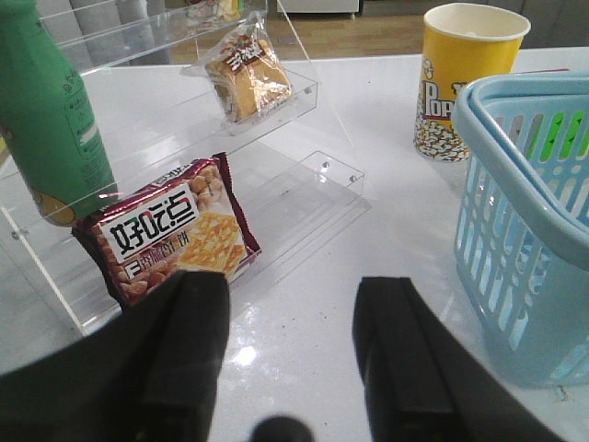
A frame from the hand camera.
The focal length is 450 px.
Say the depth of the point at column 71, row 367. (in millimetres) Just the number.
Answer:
73
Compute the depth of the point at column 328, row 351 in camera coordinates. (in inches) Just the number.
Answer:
15.7
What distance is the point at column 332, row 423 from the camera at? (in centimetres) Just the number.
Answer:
35.2
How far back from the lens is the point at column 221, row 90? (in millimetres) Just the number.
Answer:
490
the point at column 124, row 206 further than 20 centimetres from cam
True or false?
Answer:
true
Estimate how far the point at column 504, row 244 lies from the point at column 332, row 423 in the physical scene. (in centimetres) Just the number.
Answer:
19.1
